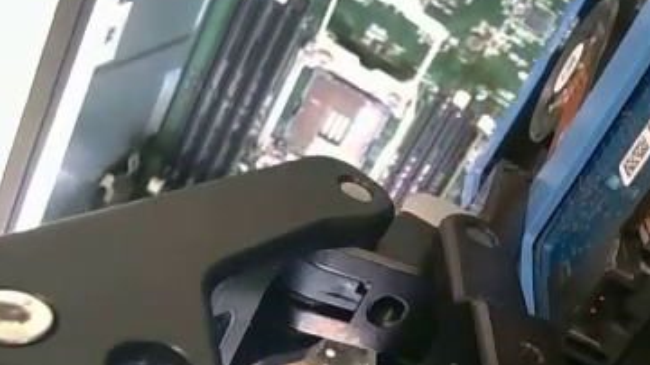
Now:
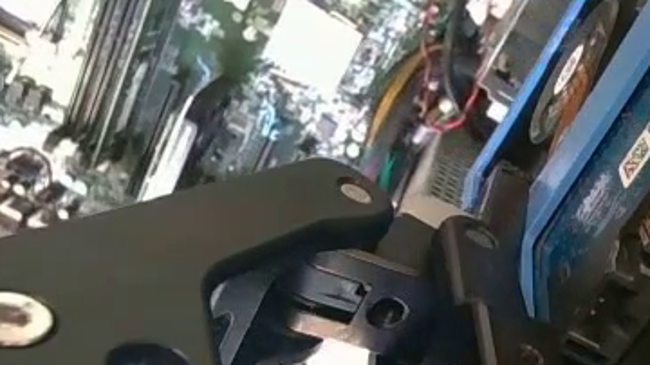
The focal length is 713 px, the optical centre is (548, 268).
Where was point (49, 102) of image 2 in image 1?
hidden
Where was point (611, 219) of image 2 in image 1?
moved
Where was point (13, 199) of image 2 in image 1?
hidden
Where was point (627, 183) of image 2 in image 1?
moved
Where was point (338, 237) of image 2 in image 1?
on the gripper
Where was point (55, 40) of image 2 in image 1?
hidden
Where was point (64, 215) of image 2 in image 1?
hidden
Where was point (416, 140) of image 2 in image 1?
out of view
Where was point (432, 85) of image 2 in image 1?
out of view
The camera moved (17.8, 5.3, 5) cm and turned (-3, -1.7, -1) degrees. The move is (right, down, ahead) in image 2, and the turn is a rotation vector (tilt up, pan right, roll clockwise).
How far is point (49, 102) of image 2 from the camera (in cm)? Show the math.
Match in image 1: hidden, so can't triangulate
Estimated depth ≈ 43.7 cm
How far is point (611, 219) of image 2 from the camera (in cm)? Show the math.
Match in image 1: it moved, so can't triangulate
Estimated depth ≈ 10.8 cm
